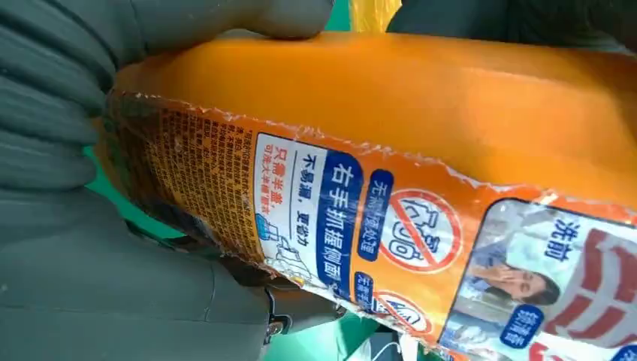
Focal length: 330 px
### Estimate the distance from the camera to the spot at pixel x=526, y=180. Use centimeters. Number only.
6.1

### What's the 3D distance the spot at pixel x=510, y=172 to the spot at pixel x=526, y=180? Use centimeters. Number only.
0.3

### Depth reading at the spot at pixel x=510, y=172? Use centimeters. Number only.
6.1

